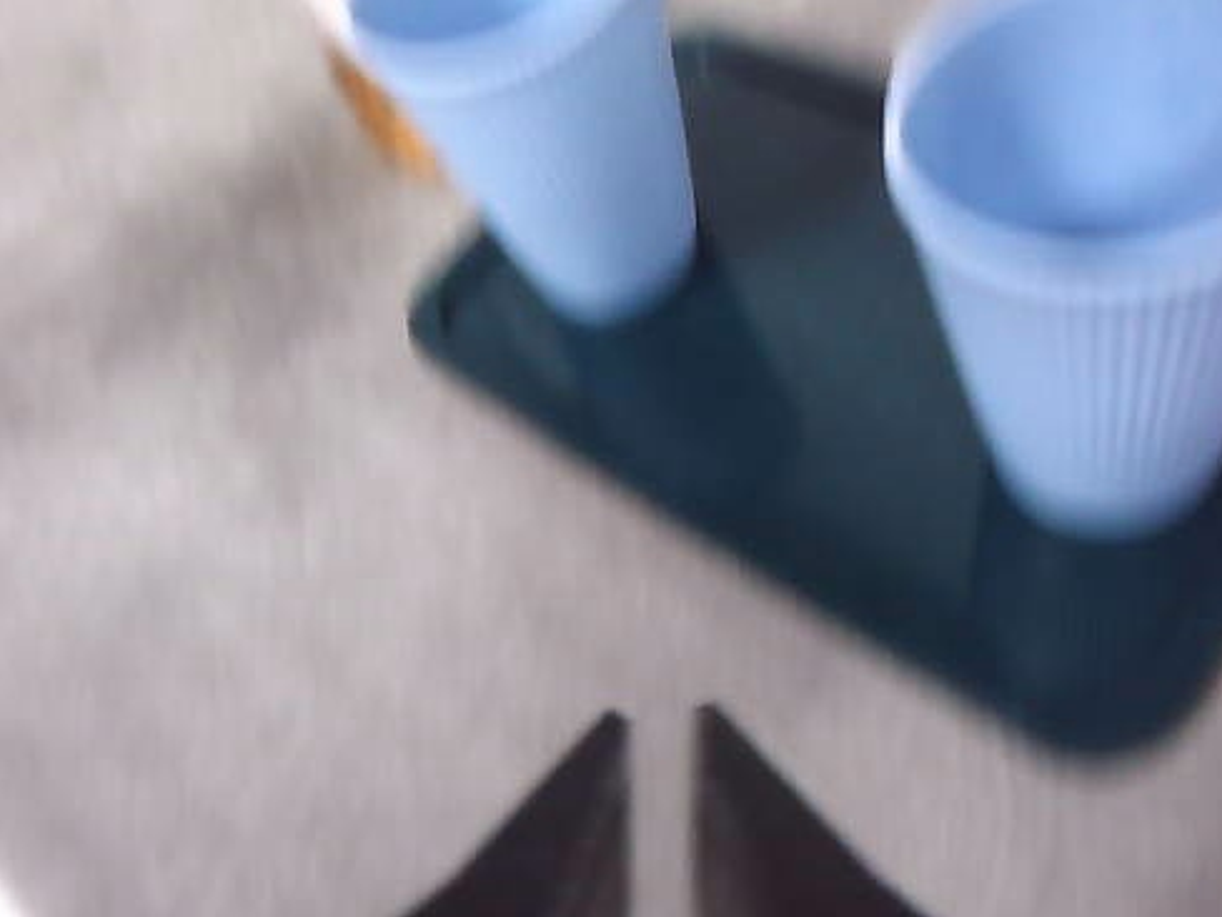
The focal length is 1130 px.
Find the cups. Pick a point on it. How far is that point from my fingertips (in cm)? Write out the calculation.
Where the fingertips would meet: pixel (665, 746), depth ≈ 12.3 cm
Cups: pixel (527, 93), depth ≈ 27.5 cm
Forward = object depth − fingertip depth = 27.5 − 12.3 = 15.2 cm
Right of the fingertips ≈ -3.2 cm
Down from the fingertips ≈ -12.2 cm
Total distance = √(forward² + right² + down²) = √(15.2² + (-3.2)² + (-12.2)²) = 19.8 cm
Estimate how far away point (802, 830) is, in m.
0.093
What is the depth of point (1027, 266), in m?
0.195
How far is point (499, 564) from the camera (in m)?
0.331
